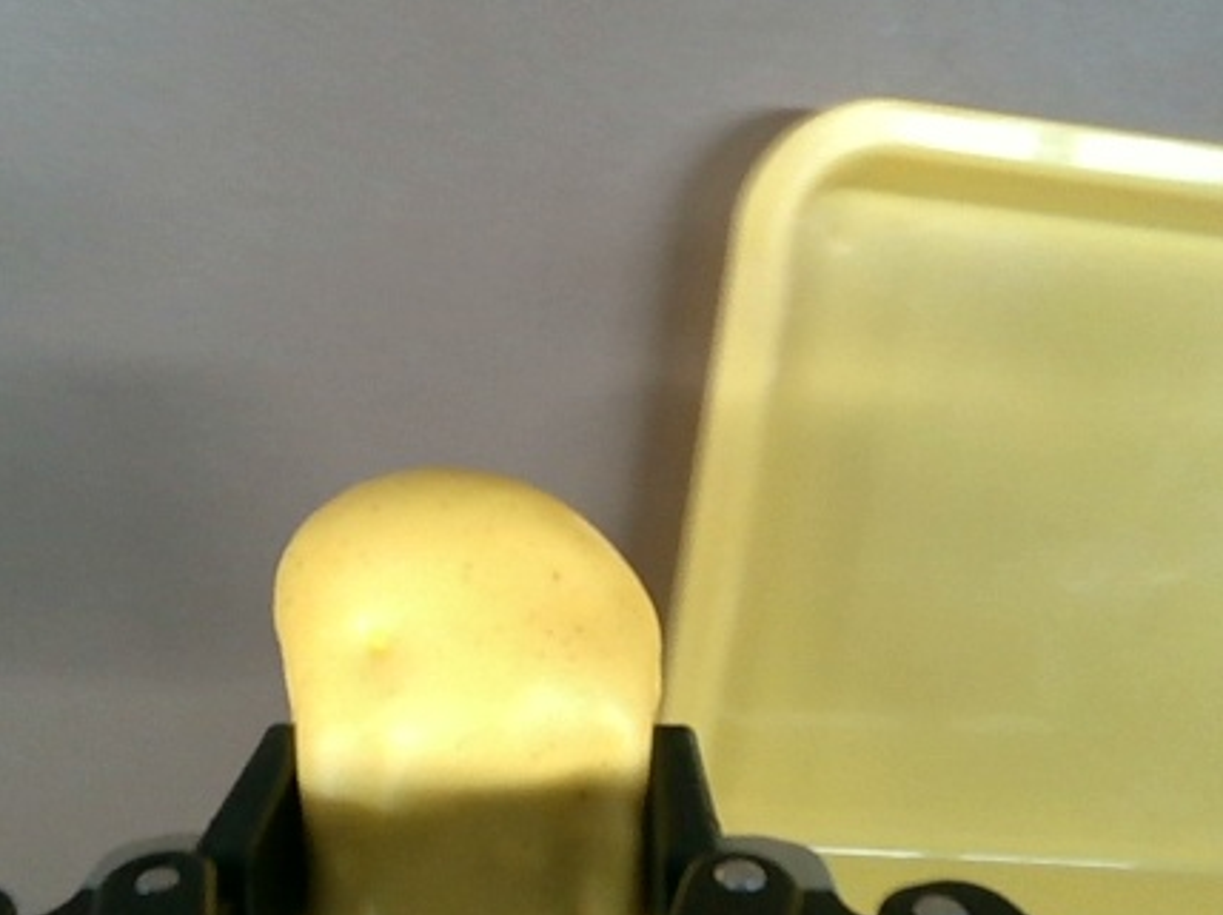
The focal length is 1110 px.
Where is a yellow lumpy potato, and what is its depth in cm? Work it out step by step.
Pixel: (468, 631)
Endpoints: (300, 778), (645, 778)
Size in pixels = 645 - 300 = 345 px
True size: about 4.2 cm
Depth = focal length * true size / size in pixels = 1110 * 4.2 / 345 = 13.5 cm
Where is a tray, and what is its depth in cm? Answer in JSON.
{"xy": [1064, 608], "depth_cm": 35.1}
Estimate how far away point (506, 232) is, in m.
0.316
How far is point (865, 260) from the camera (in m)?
0.325
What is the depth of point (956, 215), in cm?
32.3
